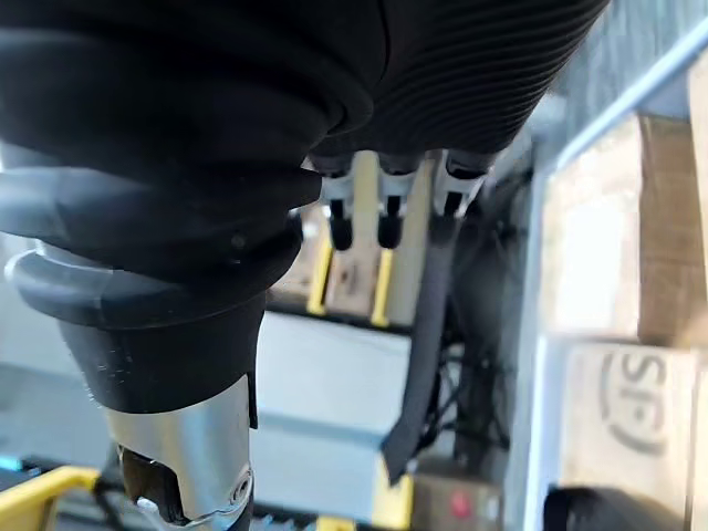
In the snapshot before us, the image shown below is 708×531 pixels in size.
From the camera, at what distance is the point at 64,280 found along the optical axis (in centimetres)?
5.5

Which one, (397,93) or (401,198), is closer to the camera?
(397,93)

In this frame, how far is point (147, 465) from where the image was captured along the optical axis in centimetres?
8.2

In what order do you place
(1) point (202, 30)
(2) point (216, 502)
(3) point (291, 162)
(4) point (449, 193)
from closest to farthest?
1. (1) point (202, 30)
2. (3) point (291, 162)
3. (2) point (216, 502)
4. (4) point (449, 193)

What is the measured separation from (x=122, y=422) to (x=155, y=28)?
77 millimetres

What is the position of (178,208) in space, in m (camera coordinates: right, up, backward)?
(-0.026, 0.011, -0.051)

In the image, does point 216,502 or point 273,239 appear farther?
point 216,502

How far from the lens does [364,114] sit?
0.07 metres

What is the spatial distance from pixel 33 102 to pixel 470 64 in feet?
0.23

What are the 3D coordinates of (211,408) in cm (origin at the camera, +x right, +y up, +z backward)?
(-3.3, -3.2, -8.1)

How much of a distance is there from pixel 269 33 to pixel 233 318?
5.1 cm

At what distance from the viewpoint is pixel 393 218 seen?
0.17m

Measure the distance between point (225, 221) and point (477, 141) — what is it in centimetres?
7.1

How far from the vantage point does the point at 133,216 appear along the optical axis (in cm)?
4.9

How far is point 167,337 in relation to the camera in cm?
6.5

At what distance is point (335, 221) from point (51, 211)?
12.7 centimetres

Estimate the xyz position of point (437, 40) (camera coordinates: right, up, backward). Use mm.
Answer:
(16, 41, -57)

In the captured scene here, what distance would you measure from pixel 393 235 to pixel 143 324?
138mm

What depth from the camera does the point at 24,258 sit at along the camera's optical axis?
5.7 centimetres

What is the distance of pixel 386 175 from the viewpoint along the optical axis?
5.44 inches

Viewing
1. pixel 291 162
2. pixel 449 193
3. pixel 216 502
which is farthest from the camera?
pixel 449 193

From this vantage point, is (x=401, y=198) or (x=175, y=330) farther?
(x=401, y=198)

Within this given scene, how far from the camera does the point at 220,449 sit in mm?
89
